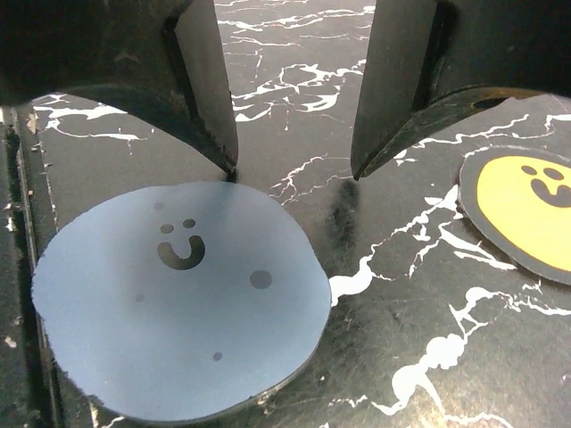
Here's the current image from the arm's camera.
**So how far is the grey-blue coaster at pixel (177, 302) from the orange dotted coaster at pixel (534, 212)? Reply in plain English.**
The distance is about 14.7 cm.

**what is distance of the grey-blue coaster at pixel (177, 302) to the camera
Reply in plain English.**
That's 9.8 cm.

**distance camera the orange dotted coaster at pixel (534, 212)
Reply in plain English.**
The orange dotted coaster at pixel (534, 212) sits about 14.8 cm away.

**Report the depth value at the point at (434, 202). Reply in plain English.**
Maybe 14.7 cm.

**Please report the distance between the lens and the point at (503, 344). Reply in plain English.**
Estimated at 10.6 cm.

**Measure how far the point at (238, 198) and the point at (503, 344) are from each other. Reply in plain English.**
roughly 10.0 cm

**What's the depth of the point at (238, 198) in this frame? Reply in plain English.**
Approximately 13.2 cm.

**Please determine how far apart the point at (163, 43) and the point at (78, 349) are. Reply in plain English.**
Close to 7.6 cm.

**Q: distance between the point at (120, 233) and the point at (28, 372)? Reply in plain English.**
I get 4.4 cm.

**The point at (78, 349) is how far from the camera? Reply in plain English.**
Around 8.7 cm.

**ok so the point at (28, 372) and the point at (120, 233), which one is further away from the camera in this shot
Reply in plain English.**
The farther one is the point at (120, 233).

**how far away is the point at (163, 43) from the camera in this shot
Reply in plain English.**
Maybe 6.3 cm.

